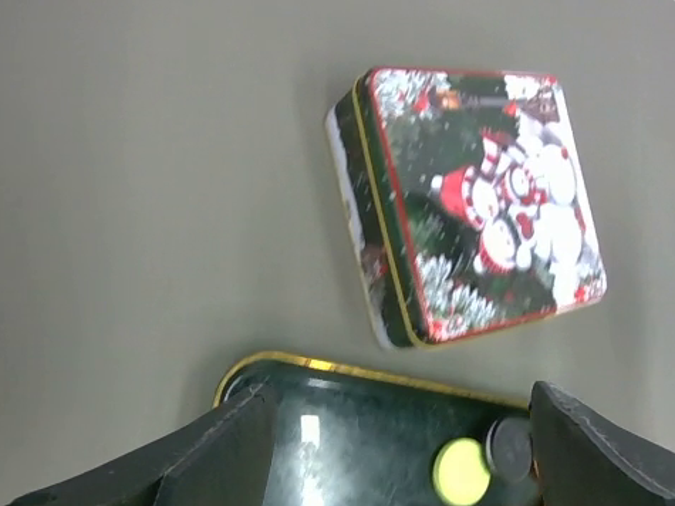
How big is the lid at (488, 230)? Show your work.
Actual size ≈ 16.4 cm
Edge pixels: (454, 73), (509, 324)
Size in pixels = √((509 − 454)² + (324 − 73)²) = 257 px
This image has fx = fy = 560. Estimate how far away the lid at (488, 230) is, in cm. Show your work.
Depth = focal length × actual size ÷ size in pixels = 560 × 16.4 ÷ 257 = 35.7 cm
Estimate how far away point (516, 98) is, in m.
0.38
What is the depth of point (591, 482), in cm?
10.1
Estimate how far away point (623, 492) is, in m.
0.09
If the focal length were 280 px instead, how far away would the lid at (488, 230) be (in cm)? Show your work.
Depth = focal length × actual size ÷ size in pixels = 280 × 16.4 ÷ 257 = 17.9 cm
